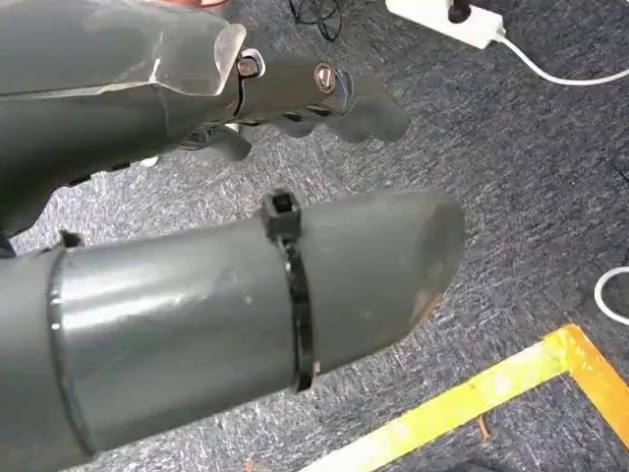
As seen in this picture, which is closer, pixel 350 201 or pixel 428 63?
pixel 350 201

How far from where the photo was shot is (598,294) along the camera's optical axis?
52.1cm

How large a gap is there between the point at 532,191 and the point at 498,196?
0.044 metres

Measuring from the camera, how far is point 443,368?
0.577 metres

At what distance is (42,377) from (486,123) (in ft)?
2.283

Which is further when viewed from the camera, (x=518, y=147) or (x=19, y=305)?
(x=518, y=147)

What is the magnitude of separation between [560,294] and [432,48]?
1.528 ft

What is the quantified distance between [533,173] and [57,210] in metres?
1.008

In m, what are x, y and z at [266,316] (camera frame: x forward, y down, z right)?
(0.102, 0.019, -0.012)

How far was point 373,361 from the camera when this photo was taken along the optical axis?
2.013 feet

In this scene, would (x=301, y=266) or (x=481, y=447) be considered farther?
(x=481, y=447)

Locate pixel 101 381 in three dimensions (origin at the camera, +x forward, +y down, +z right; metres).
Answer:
(0.093, 0.033, -0.048)

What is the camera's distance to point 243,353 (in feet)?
0.331

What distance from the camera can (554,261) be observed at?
56.8 centimetres

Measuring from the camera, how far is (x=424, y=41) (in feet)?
2.494

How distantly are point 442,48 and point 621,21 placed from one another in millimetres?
257

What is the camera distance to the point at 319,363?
0.108 m

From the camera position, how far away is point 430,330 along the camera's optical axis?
1.967ft

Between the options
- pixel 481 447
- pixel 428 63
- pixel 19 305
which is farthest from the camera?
pixel 428 63

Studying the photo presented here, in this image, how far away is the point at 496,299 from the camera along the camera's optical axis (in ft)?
1.903

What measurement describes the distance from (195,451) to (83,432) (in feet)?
2.176

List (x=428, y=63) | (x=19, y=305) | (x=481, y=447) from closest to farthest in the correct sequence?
(x=19, y=305), (x=481, y=447), (x=428, y=63)

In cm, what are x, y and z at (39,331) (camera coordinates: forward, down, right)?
(9.0, 2.1, -6.0)
